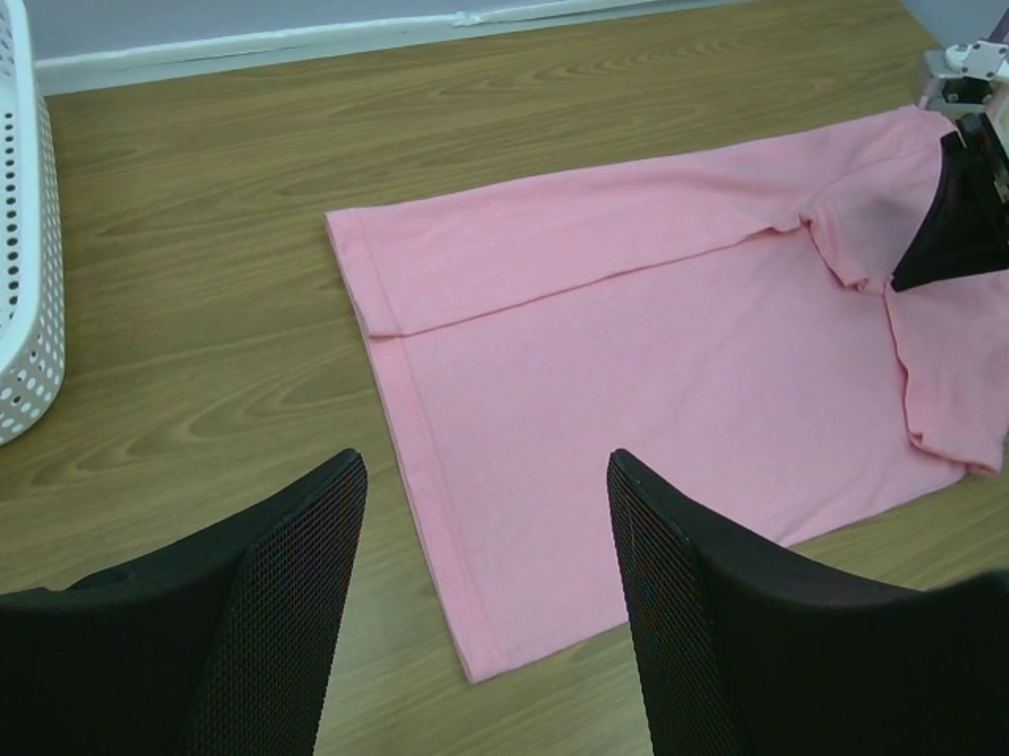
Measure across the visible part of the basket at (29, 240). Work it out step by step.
Physical size ≈ 23.2 cm
Opposite edges: (32, 52), (32, 424)
Apparent size = 424 - 52 = 372 px
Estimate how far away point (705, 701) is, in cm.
7.9
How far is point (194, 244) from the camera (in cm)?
43.6
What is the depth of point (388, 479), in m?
0.38
